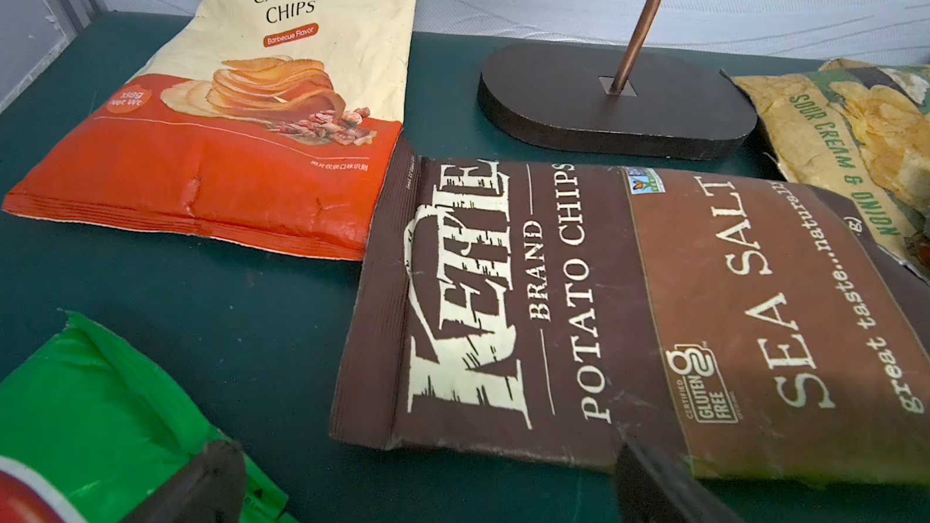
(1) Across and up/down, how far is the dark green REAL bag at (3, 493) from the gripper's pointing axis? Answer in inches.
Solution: The sideways and vertical offset from the gripper's axis to the dark green REAL bag at (3, 493) is 5.1 in to the left and 1.1 in down.
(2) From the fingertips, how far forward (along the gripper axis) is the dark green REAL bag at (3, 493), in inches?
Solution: Estimated 0.5 in.
